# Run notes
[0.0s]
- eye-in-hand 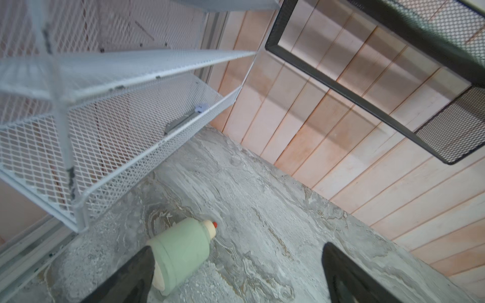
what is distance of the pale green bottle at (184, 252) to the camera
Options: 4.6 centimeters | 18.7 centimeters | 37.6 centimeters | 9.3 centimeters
18.7 centimeters

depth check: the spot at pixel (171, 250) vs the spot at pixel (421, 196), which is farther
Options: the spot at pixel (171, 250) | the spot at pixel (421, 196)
the spot at pixel (421, 196)

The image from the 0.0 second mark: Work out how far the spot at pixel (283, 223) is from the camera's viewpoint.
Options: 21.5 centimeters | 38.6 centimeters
38.6 centimeters

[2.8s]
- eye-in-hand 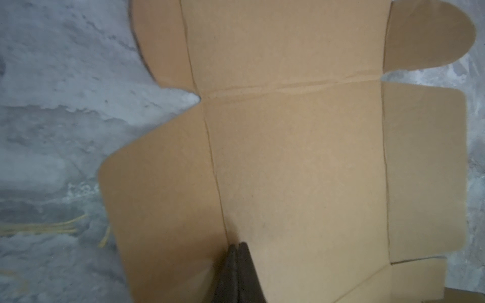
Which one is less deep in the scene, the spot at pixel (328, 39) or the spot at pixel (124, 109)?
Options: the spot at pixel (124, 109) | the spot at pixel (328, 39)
the spot at pixel (124, 109)

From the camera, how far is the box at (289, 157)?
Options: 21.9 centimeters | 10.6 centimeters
10.6 centimeters

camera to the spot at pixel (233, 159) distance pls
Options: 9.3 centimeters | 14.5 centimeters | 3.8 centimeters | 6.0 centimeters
9.3 centimeters

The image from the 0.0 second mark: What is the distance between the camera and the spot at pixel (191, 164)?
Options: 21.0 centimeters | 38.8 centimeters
38.8 centimeters

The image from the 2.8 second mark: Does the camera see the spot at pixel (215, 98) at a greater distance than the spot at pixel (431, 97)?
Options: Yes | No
No

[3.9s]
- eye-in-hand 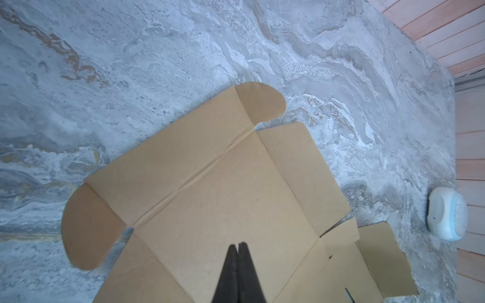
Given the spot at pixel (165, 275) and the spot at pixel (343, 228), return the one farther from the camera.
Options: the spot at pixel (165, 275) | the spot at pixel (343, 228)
the spot at pixel (343, 228)

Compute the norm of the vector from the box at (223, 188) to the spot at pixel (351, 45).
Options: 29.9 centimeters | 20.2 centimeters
29.9 centimeters

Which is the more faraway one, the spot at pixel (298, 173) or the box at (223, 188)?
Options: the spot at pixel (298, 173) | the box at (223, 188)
the spot at pixel (298, 173)

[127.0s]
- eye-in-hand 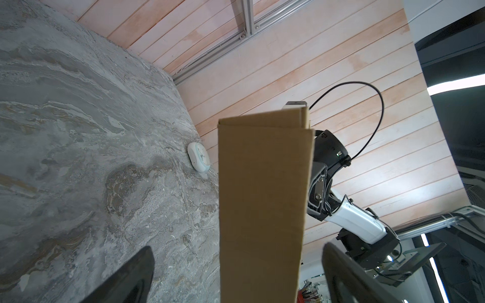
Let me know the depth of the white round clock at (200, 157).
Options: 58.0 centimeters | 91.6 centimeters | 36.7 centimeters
58.0 centimeters

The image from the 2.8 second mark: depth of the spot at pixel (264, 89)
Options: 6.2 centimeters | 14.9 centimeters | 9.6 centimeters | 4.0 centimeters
9.6 centimeters

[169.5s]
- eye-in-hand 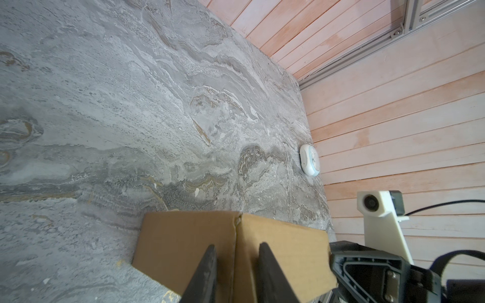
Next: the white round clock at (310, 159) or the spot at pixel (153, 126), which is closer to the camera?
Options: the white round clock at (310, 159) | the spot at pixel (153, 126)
the spot at pixel (153, 126)

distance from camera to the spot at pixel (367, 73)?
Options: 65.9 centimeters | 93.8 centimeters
65.9 centimeters

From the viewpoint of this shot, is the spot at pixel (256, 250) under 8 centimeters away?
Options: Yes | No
No

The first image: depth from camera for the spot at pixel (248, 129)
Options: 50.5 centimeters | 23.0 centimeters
50.5 centimeters

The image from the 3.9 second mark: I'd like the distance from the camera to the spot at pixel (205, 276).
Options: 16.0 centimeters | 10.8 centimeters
16.0 centimeters

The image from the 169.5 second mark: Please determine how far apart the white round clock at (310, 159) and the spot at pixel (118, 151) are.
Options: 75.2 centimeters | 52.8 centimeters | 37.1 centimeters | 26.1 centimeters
52.8 centimeters

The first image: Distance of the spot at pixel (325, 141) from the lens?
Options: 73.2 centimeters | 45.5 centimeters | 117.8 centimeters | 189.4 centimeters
45.5 centimeters

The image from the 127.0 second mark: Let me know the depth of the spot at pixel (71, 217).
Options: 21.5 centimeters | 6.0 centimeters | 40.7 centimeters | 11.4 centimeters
21.5 centimeters

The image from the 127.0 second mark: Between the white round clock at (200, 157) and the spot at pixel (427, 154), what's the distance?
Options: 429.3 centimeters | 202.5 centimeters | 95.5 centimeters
95.5 centimeters

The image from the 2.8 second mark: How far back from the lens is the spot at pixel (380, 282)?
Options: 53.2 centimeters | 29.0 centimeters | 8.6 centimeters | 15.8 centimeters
15.8 centimeters

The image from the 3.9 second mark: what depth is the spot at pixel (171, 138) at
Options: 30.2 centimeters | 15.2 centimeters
15.2 centimeters

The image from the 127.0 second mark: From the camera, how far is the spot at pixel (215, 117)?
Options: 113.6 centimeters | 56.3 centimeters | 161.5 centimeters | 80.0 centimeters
80.0 centimeters

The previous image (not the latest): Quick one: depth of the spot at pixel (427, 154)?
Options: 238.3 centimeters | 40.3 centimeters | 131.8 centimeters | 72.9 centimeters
72.9 centimeters

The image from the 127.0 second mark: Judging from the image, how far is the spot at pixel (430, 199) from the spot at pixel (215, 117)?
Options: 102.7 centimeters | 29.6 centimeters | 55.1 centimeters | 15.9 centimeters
102.7 centimeters

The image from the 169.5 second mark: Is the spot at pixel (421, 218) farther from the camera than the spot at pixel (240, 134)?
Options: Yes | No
Yes

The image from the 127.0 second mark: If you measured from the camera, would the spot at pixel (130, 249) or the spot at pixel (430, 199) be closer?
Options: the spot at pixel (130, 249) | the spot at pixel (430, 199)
the spot at pixel (130, 249)

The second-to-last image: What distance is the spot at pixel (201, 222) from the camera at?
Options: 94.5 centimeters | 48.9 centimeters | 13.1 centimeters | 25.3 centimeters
48.9 centimeters

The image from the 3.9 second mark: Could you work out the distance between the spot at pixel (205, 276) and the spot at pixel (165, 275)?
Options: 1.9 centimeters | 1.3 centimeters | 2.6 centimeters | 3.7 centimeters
3.7 centimeters

